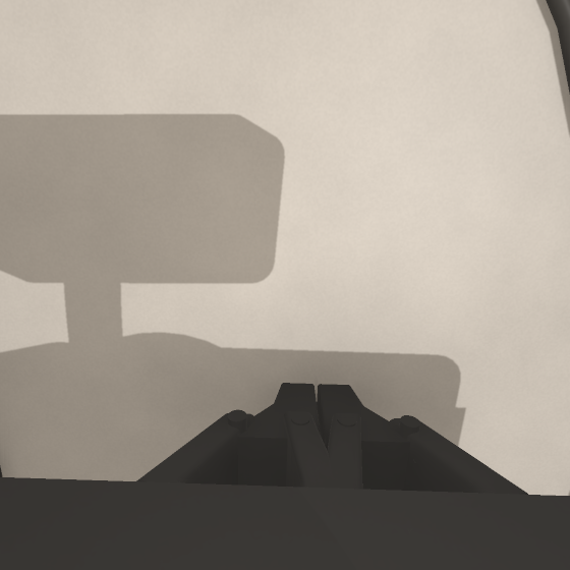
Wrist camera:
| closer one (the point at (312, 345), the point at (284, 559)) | point at (284, 559) |
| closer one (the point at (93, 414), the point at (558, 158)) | point at (558, 158) |
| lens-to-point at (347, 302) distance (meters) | 0.099 |
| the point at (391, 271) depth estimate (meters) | 0.096 |
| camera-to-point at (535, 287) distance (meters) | 0.097 |
